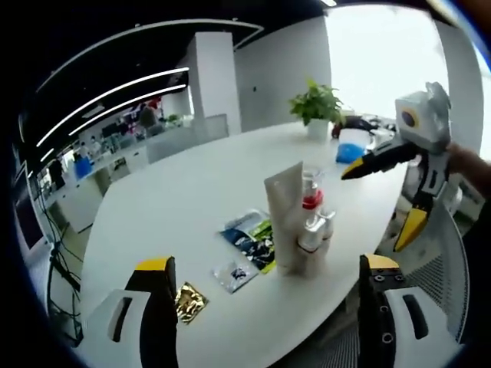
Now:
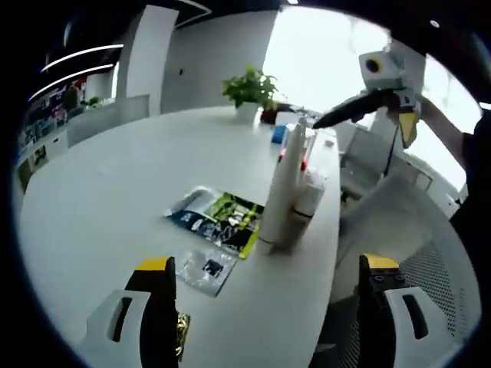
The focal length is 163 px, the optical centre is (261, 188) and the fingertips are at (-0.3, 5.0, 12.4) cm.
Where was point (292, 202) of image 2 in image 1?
[295, 237]
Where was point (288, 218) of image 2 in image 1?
[294, 249]
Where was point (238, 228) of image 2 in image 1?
[271, 249]
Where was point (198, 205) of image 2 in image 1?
[246, 226]
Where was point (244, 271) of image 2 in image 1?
[260, 282]
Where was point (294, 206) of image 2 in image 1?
[297, 241]
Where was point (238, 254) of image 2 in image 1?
[261, 269]
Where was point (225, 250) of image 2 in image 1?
[253, 264]
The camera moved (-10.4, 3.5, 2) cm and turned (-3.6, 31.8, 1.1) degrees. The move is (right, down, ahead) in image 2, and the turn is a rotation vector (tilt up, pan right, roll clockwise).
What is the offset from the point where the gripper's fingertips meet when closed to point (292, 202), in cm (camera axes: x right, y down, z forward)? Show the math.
Match in image 1: (295, 237)
Lens distortion: small
Without the rotation = (295, 237) rotated by (3.6, -31.8, -1.1) degrees = (203, 228)
Shift in x = 203 - 292 = -89 px
Pixels from centre = 203 - 261 = -58 px
Depth = (focal length * move right - pixels from centre * move ahead) / shift = (163 * (-10.4) - (-58) * 2) / (-89) = (-1695.2 - (-116)) / (-89) = -1579.2 / (-89) = 17.7 cm
Right of the camera = (x - centre x) * depth / focal length = (292 - 261) * 17.7 / 163 = 3.4 cm
Down from the camera = (y - centre y) * depth / focal length = (202 - 188) * 17.7 / 163 = 1.5 cm
Offset = (right, down, depth) - fingertips = (3.4, 1.5, 17.7) - (-0.3, 5.0, 12.4) = (3.7, -3.5, 5.3) cm
Would the fingertips close on that exact spot? no
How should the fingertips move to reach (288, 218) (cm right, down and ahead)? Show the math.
Match in image 1: (294, 249)
Lens distortion: small
Without the rotation = (294, 249) rotated by (3.6, -31.8, -1.1) degrees = (202, 240)
Shift in x = 202 - 288 = -86 px
Pixels from centre = 202 - 261 = -59 px
Depth = (focal length * move right - pixels from centre * move ahead) / shift = (163 * (-10.4) - (-59) * 2) / (-86) = (-1695.2 - (-118)) / (-86) = -1577.2 / (-86) = 18.3 cm
Right of the camera = (x - centre x) * depth / focal length = (288 - 261) * 18.3 / 163 = 3.0 cm
Down from the camera = (y - centre y) * depth / focal length = (218 - 188) * 18.3 / 163 = 3.4 cm
Offset = (right, down, depth) - fingertips = (3.0, 3.4, 18.3) - (-0.3, 5.0, 12.4) = (3.3, -1.6, 5.9) cm
Would the fingertips close on that exact spot? no
